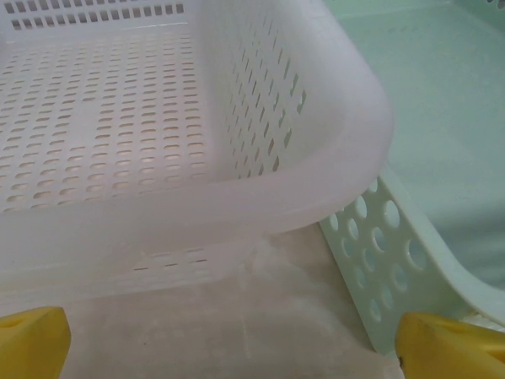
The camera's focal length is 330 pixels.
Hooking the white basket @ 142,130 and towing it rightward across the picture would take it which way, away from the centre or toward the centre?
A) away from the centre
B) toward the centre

B) toward the centre

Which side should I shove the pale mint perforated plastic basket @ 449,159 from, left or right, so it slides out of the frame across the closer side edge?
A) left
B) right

A) left

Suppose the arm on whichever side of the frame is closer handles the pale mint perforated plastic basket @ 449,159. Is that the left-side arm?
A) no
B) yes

A) no

